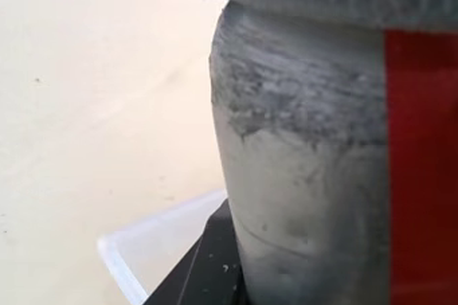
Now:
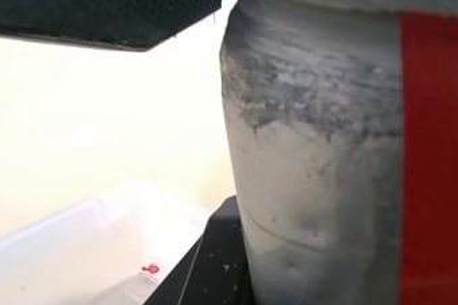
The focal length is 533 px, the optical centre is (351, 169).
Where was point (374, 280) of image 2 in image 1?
moved
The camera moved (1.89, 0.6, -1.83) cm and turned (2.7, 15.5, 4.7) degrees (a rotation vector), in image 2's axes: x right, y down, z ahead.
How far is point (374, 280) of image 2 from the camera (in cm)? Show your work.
Same point in image 1: it moved, so can't triangulate
Depth: about 5.6 cm
